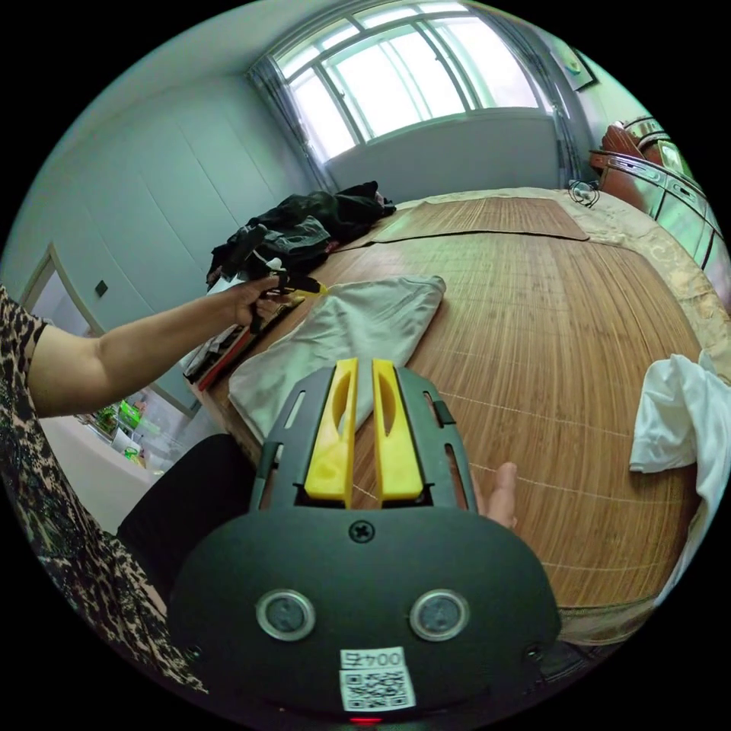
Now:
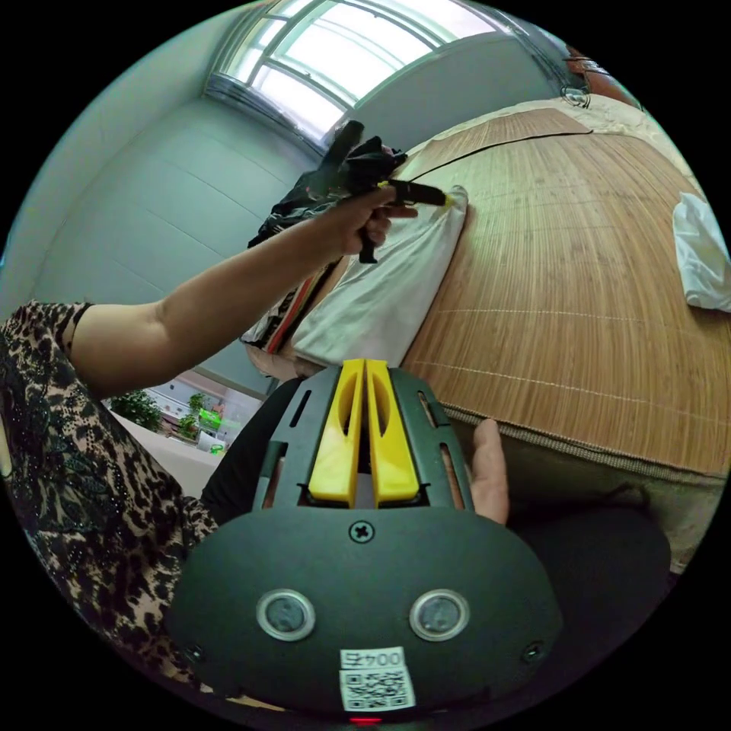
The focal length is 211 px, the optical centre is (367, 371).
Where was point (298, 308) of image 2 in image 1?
[238, 350]
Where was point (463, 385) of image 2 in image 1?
hidden
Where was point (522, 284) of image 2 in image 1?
[473, 428]
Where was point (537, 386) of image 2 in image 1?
hidden
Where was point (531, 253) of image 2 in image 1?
[491, 390]
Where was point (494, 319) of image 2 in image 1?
hidden
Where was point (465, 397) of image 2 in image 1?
hidden
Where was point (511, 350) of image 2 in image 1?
hidden
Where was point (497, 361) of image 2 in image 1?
hidden
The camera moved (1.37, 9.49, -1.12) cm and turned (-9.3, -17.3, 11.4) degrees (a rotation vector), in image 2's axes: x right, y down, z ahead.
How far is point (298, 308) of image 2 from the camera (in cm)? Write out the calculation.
Match in image 1: (238, 350)
Lens distortion: too large to triangulate
Depth ≈ 63.6 cm
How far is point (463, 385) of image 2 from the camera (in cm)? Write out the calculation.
Match in image 1: hidden, so can't triangulate
Depth ≈ 18.6 cm
